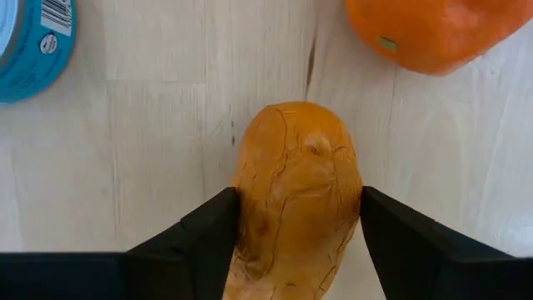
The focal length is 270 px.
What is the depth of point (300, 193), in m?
0.085
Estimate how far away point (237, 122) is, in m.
0.109
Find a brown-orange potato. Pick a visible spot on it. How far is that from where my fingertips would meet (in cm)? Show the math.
Where the fingertips would meet: pixel (294, 200), depth ≈ 11.0 cm
Brown-orange potato: pixel (296, 196), depth ≈ 8.5 cm
Ahead = object depth - fingertip depth = 8.5 - 11.0 = -2.5 cm
Right of the fingertips ≈ -0.1 cm
Down from the fingertips ≈ -0.5 cm
Total distance = sqrt(ahead^2 + right^2 + down^2) = sqrt((-2.5)^2 + (-0.1)^2 + (-0.5)^2) = 2.6 cm
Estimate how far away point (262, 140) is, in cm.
8.9
